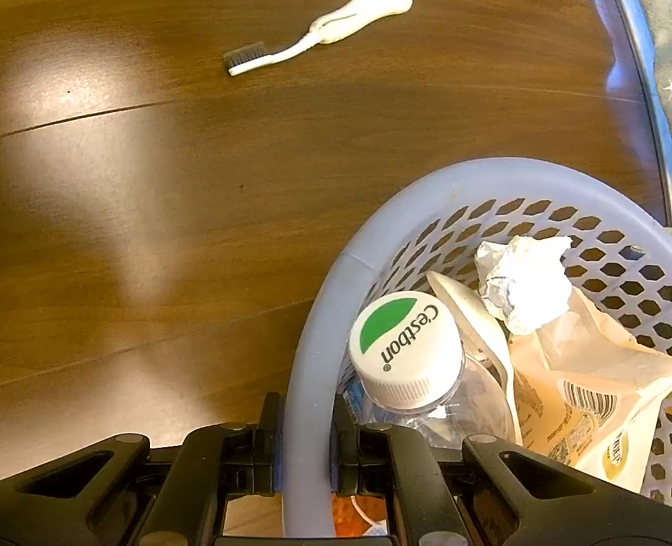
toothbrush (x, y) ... (336,23)
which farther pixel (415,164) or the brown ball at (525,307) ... no brown ball in view
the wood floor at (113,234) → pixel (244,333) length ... 9.7 cm
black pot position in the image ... black pot not visible
